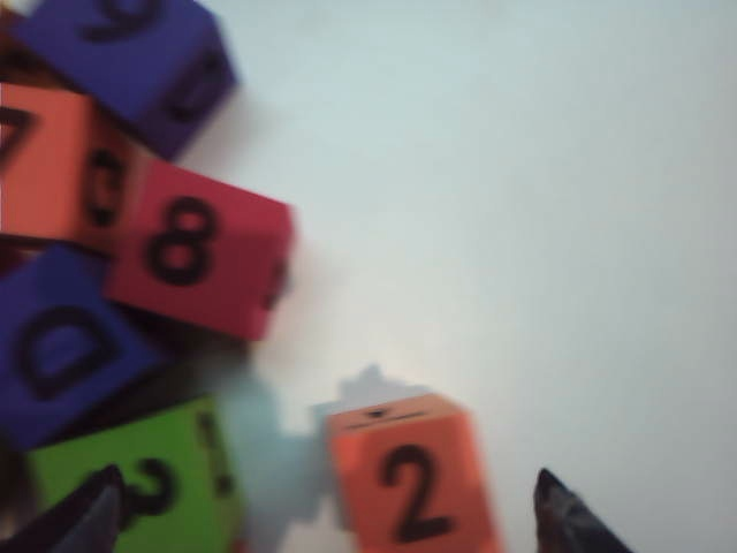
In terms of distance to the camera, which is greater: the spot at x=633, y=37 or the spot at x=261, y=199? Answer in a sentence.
The spot at x=633, y=37 is further away.
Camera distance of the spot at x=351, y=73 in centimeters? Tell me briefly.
Estimated at 23.7 cm.
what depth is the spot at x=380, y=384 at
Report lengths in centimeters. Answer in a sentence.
It's about 22.7 cm away.
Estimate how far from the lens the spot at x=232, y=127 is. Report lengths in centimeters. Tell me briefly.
Roughly 22.7 cm.
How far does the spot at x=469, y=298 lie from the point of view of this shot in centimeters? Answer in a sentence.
It's about 23.5 cm away.
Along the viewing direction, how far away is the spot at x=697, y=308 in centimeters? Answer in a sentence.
I'd say 24.9 cm.
